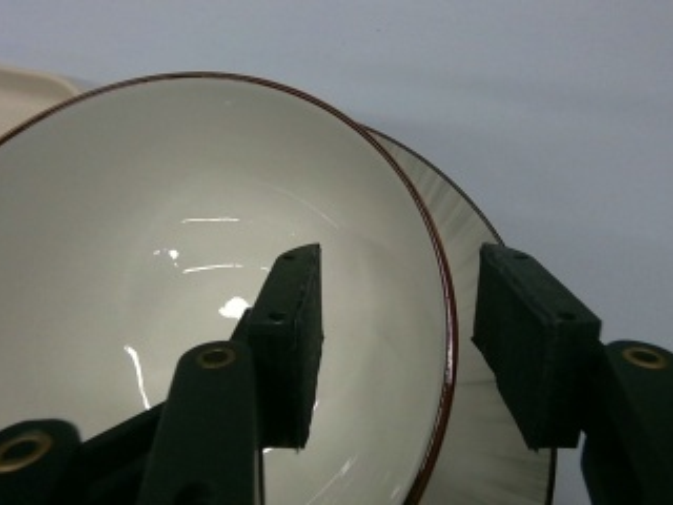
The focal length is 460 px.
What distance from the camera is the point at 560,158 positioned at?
0.539ft

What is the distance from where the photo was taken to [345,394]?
0.468 ft

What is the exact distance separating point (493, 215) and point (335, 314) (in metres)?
0.065

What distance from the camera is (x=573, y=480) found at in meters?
0.124

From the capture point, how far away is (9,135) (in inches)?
4.04

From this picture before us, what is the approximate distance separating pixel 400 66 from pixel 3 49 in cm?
18.4

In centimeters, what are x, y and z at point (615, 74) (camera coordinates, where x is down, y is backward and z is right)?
(-7.1, -17.5, 11.1)

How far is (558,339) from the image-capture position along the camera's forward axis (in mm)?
64

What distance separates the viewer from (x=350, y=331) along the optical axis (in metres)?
0.147

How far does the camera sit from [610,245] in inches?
5.90

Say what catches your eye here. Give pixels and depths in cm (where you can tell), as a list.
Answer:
- plate [446,205]: 13.6 cm
- bowl [129,261]

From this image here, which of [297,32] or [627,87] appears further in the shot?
[297,32]

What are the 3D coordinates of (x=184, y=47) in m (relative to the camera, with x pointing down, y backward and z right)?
(-0.091, -0.206, -0.067)

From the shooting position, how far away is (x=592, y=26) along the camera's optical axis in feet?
0.608

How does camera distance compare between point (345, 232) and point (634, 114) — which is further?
point (634, 114)

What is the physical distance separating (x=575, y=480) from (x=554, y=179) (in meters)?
0.099

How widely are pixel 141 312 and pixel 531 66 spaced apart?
17.7cm

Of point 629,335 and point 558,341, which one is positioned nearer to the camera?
point 558,341
